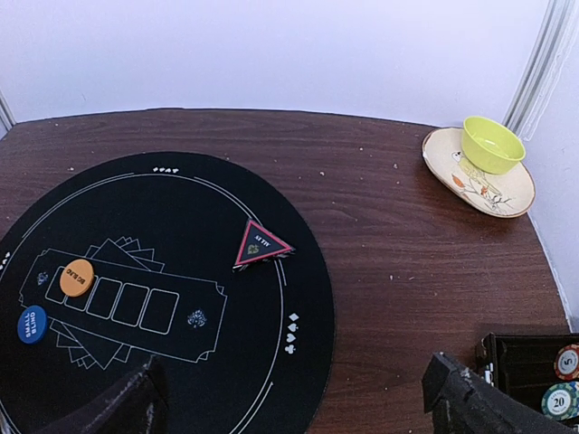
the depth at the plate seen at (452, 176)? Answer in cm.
About 40.9 centimetres

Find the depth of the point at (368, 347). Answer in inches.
About 10.5 inches

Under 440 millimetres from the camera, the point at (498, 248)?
Yes

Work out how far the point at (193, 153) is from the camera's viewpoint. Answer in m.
About 0.436 metres

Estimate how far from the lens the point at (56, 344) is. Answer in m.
About 0.240 metres

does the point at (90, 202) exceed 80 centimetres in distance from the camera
No

